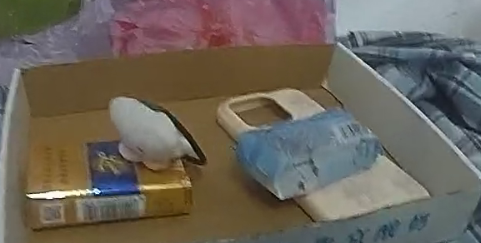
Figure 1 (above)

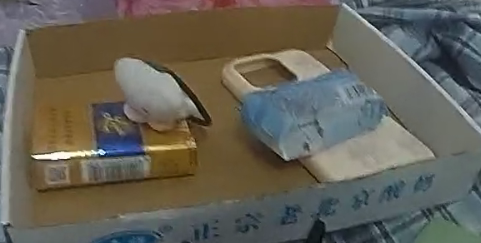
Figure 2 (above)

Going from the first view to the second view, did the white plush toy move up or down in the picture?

Up

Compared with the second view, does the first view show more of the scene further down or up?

Up

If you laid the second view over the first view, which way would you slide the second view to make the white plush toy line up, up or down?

Down

